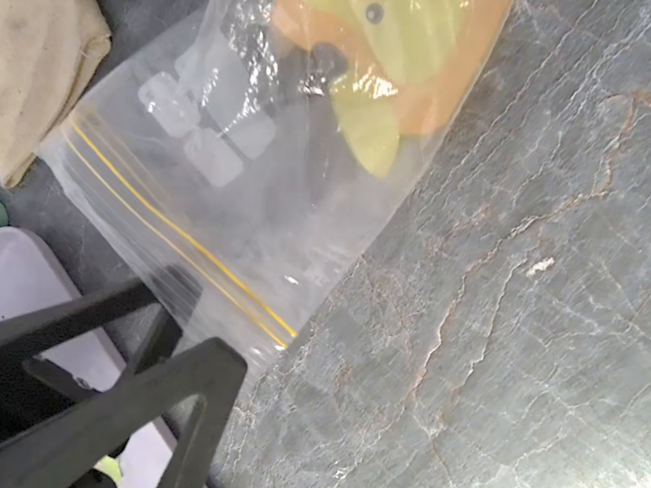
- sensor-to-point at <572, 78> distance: 22 cm
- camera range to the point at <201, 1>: 30 cm
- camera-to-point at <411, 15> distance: 23 cm
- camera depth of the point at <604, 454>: 22 cm
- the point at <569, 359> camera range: 22 cm
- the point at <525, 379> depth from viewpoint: 23 cm
